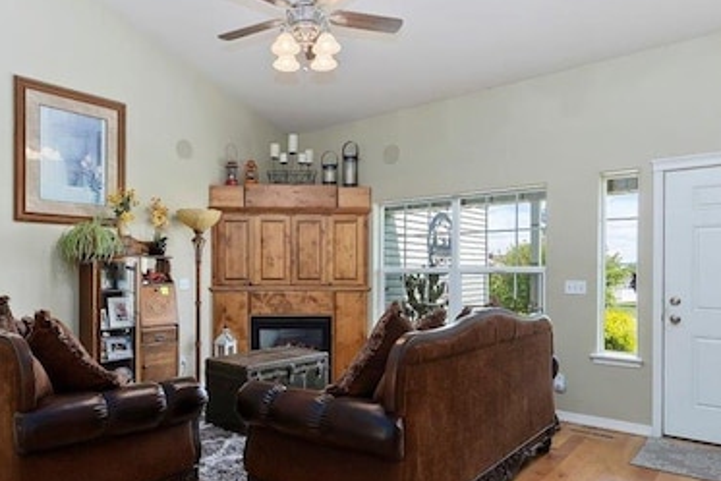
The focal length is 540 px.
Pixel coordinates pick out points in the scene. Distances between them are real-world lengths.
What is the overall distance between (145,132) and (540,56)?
359 centimetres

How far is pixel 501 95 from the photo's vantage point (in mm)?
5290

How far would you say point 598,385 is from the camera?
4.69 m

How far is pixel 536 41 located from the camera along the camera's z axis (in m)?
4.62

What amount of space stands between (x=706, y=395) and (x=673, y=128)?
6.62 ft

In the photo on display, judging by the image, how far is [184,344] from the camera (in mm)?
5298

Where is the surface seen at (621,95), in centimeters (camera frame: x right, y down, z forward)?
(203, -113, 472)

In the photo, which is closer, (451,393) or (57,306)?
(451,393)

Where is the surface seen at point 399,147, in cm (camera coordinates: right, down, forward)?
(37, -96, 591)

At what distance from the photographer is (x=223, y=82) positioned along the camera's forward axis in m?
5.76

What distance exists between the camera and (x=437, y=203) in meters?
5.78

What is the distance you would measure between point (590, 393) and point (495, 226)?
5.60ft

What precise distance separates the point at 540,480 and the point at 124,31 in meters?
5.02

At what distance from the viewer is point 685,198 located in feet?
14.6

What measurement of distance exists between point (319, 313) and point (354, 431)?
358cm

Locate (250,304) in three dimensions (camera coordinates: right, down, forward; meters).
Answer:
(-1.20, 0.69, 5.63)

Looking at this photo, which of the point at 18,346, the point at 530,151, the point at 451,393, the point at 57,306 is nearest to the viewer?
the point at 18,346

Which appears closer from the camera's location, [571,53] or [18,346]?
[18,346]

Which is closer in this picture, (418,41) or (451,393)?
(451,393)

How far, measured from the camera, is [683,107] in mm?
4486

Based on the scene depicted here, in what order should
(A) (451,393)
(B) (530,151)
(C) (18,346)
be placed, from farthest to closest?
1. (B) (530,151)
2. (A) (451,393)
3. (C) (18,346)

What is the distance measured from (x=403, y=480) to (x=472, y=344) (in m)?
0.77

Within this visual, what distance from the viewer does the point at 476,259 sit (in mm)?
5571
